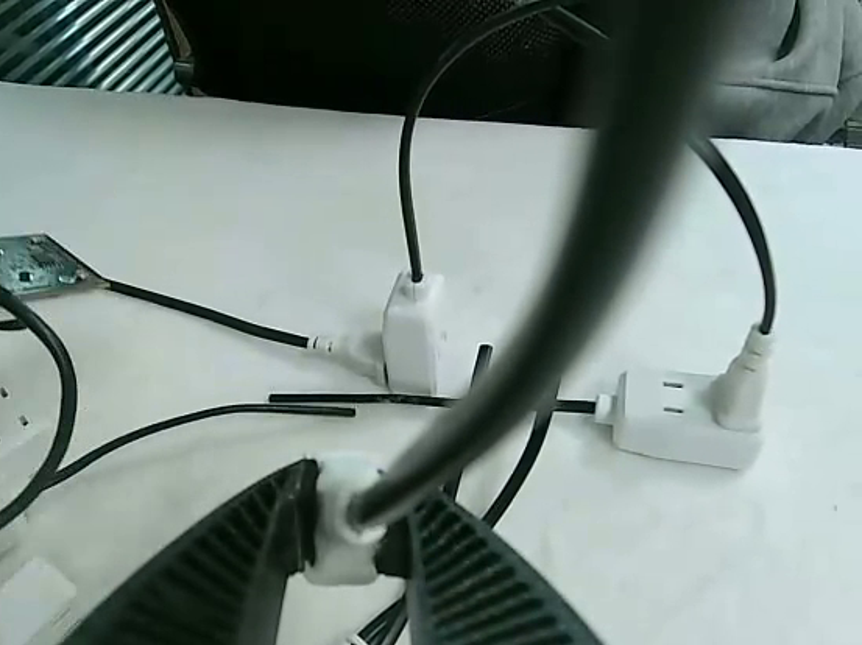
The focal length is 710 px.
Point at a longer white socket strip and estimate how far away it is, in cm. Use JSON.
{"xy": [669, 418], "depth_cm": 25.3}
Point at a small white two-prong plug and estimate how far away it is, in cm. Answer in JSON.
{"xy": [337, 549], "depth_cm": 12.2}
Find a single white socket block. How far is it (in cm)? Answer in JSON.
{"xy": [412, 335], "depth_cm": 26.4}
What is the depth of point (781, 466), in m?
0.256
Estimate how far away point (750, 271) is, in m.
0.318
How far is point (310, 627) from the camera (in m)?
0.238
